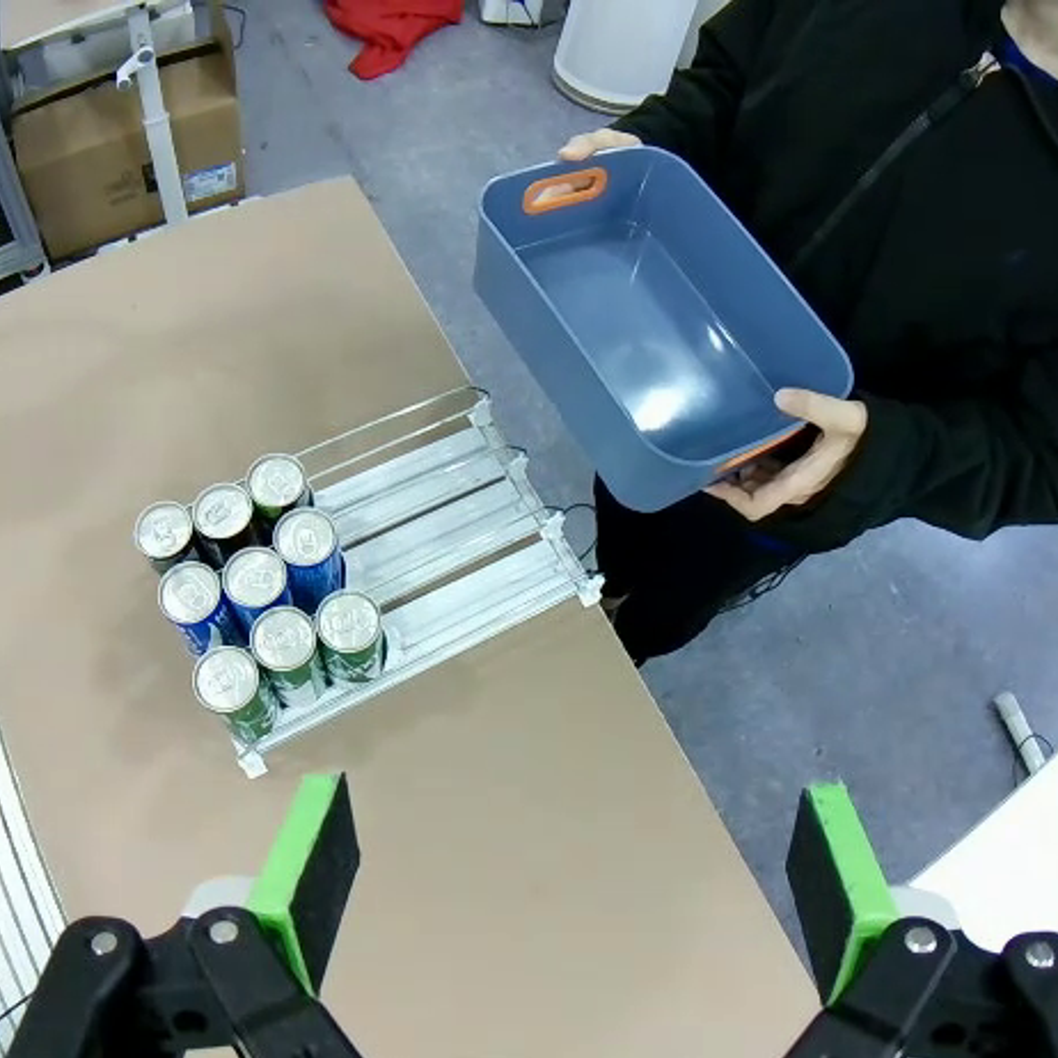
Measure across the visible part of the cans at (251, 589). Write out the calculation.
Real size ~ 5.5 cm
Opposite edges: (230, 607), (283, 563)
Size in the image = sqrt((283 - 230)**2 + (607 - 563)**2) = 69 px
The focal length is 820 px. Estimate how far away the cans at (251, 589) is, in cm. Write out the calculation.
Depth = focal length * real size / size in the image = 820 * 5.5 / 69 = 65.4 cm
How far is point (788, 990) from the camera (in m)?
0.70
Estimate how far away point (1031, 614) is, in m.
2.03
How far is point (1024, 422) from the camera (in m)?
0.61
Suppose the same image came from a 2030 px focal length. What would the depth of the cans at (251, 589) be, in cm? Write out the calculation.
Depth = focal length * real size / size in the image = 2030 * 5.5 / 69 = 161.8 cm
